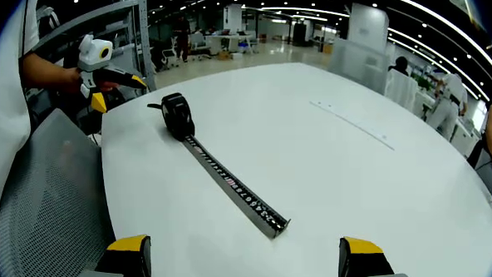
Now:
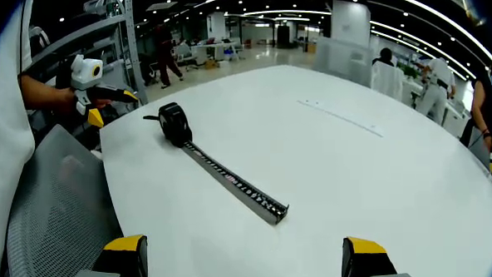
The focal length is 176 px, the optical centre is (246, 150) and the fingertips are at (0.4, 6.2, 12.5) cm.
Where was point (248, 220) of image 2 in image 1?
[246, 228]
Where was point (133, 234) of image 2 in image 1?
[134, 233]
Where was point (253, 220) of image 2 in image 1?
[251, 230]
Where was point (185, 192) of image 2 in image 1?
[181, 191]
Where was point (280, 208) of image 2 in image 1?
[280, 221]
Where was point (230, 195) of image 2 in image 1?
[229, 200]
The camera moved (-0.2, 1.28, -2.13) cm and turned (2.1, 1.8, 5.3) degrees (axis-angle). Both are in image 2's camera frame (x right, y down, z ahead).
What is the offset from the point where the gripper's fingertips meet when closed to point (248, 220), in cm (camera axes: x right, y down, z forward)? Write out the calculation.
In image 1: (246, 228)
Lens distortion: too large to triangulate
Depth by eye ≈ 21.7 cm
Right of the camera ≈ 0.3 cm
Down from the camera ≈ 9.0 cm
From the fingertips = (right, down, depth) - fingertips = (0.3, 9.0, 21.7) - (0.4, 6.2, 12.5) = (-0.1, 2.8, 9.2) cm
Between the fingers? no
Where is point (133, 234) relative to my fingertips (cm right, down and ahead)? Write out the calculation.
In image 1: (134, 233)
Lens distortion: too large to triangulate
Depth by eye ≈ 19.6 cm
Right of the camera ≈ -16.3 cm
Down from the camera ≈ 12.1 cm
From the fingertips = (right, down, depth) - fingertips = (-16.3, 12.1, 19.6) - (0.4, 6.2, 12.5) = (-16.7, 5.9, 7.1) cm
Between the fingers? no
